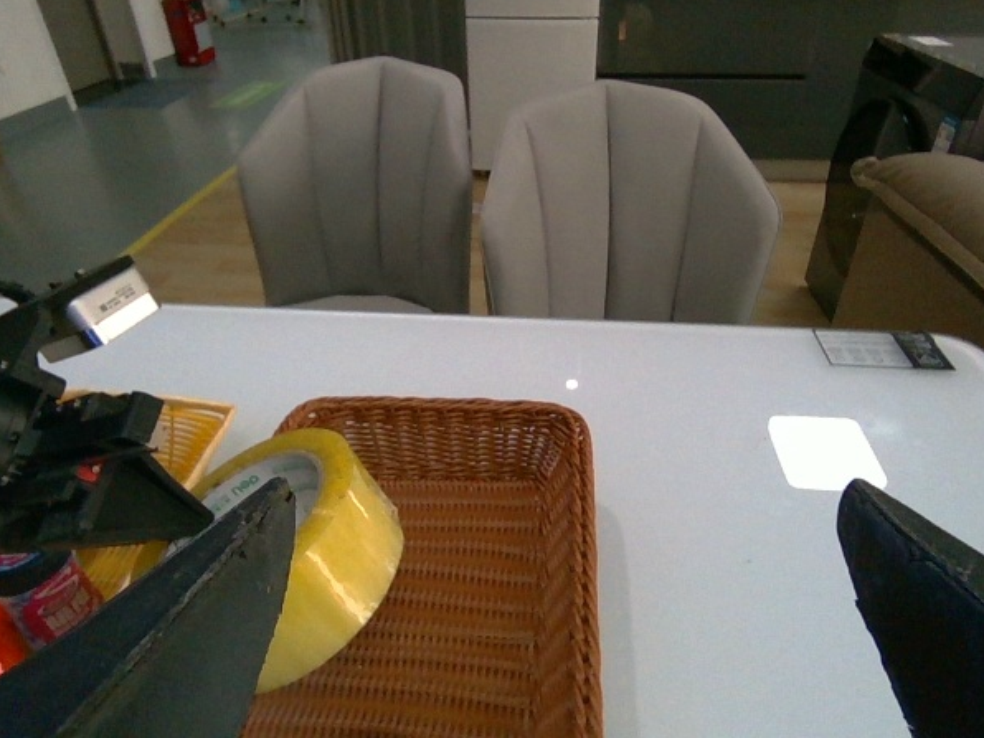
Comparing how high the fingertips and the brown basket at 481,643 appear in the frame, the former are higher.
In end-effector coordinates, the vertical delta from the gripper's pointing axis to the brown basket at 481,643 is 313 mm down.
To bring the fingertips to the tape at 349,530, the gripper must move 90 mm to the left, 172 mm down and 161 mm forward.
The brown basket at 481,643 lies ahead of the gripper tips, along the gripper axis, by 200 mm.
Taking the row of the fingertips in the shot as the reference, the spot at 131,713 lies below it.
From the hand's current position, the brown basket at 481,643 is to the left.
